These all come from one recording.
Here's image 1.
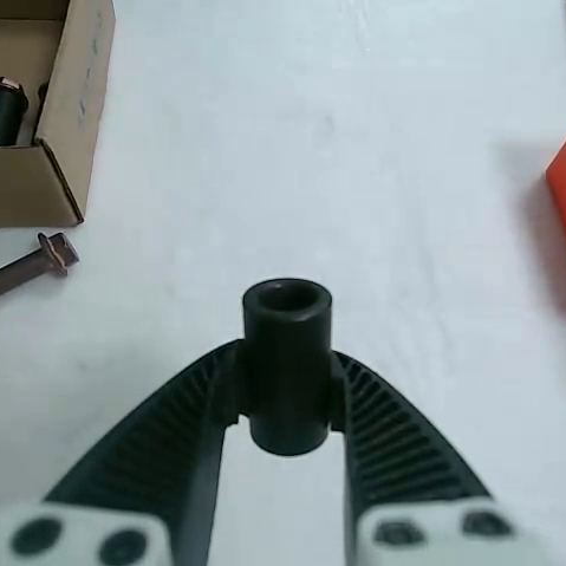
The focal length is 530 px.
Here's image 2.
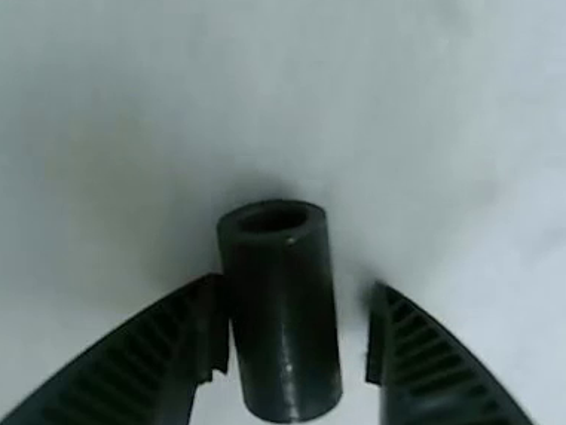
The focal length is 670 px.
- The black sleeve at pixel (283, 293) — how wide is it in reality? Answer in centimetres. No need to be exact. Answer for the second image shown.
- Roughly 2 cm
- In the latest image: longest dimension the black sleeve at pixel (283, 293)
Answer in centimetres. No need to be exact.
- Roughly 4 cm
